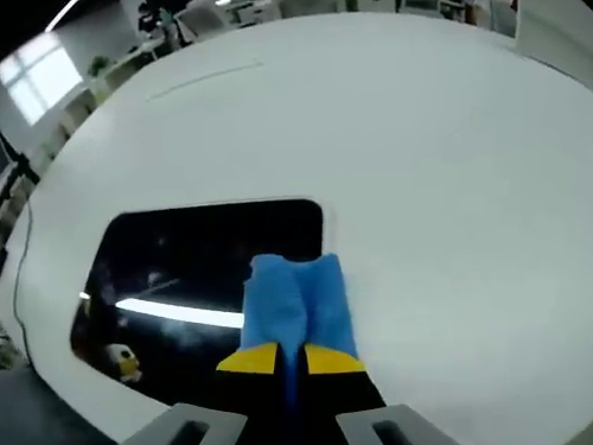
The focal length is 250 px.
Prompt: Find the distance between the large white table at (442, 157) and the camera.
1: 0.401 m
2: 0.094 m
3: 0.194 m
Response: 3

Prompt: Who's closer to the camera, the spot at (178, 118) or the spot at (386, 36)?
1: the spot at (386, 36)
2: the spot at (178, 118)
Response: 2

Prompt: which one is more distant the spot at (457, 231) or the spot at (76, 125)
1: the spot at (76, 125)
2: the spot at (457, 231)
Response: 1

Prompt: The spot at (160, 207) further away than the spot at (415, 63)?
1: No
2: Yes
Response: 1

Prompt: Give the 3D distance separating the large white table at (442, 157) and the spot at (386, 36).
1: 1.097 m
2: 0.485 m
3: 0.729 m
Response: 2

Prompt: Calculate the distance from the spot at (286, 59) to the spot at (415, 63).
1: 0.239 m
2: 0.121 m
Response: 1

